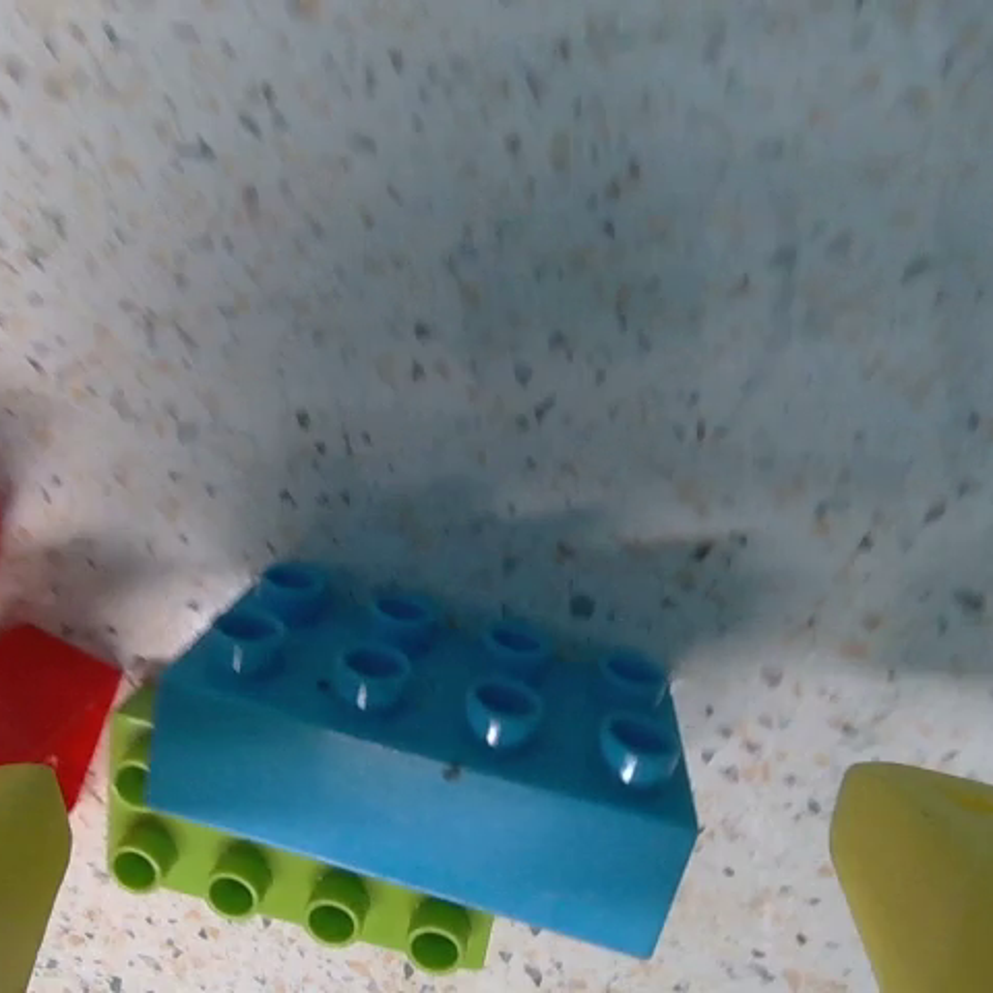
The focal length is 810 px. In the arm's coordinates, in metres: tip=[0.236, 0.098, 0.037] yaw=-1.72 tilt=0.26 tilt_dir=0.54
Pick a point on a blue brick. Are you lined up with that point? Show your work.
Blue brick: pixel (433, 776)
Where the gripper would land: (447, 805)
Error right in the picture ~ -0.002 m
Error up in the picture ~ 0.005 m
Picture right, in the arm's axes = (cos(yaw), sin(yaw)) = (cos(-1.72), sin(-1.72)) = (-0.149, -0.989)
Picture up, in the arm's axes = (-sin(yaw), cos(yaw)) = (0.989, -0.149)
Move = error right * picture right + error up * picture up = -0.002 * (-0.149, -0.989) + 0.005 * (0.989, -0.149) = (0.005, 0.001) m
Goal = tip + move = (0.236, 0.098) + (0.005, 0.001) = (0.241, 0.099) m
Length of the move = sqrt(0.005**2 + 0.001**2) = 0.005 m
Lined up (within 0.02 m)? 0.005 < 0.02, so yes
